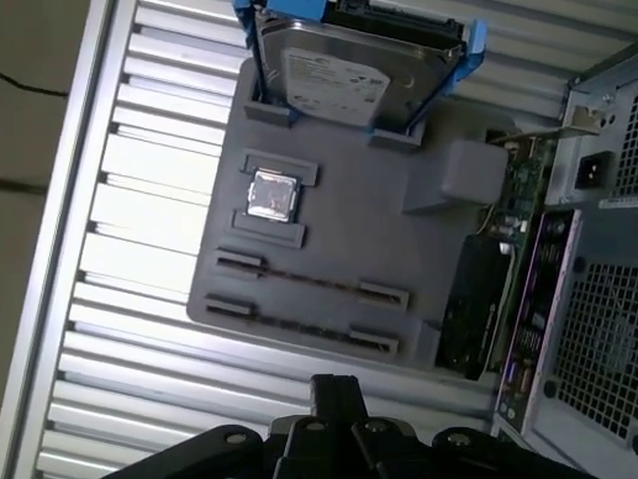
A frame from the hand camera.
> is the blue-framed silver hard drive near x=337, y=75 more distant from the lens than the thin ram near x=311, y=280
no
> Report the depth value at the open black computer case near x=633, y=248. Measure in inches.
About 10.6 in.
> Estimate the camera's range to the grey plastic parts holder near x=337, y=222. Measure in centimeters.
Depth: 37.0 cm.
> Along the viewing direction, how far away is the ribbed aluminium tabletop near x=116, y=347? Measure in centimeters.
I'd estimate 37.1 cm.
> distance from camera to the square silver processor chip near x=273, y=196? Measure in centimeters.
Maybe 35.8 cm.
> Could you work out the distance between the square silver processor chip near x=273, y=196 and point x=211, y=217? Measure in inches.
Approximately 2.0 in.
